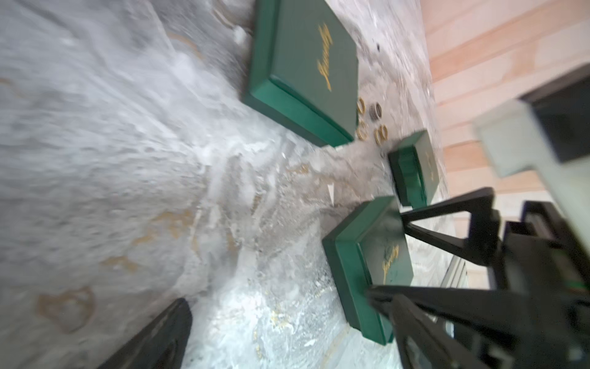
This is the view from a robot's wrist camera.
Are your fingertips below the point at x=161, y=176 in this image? yes
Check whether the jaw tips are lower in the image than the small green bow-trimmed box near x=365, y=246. yes
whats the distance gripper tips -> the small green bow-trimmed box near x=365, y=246 7.8 centimeters
